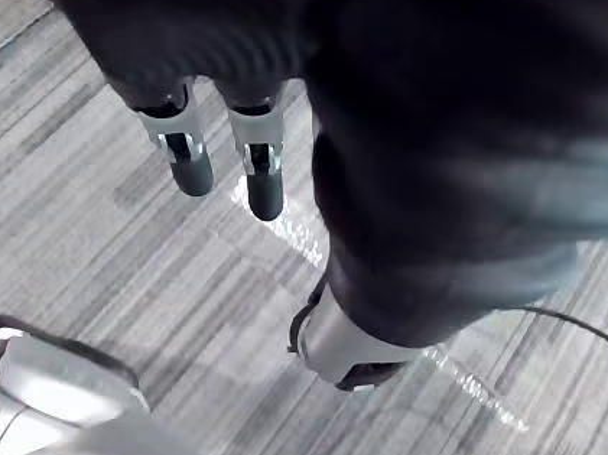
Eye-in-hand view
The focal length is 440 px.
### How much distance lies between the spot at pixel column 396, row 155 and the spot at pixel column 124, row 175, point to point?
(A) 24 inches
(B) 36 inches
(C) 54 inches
A

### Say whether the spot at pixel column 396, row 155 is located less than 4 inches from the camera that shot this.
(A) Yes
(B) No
A

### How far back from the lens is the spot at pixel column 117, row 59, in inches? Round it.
3 inches

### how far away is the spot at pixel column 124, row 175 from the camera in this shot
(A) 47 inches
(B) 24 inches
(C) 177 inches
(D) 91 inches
B

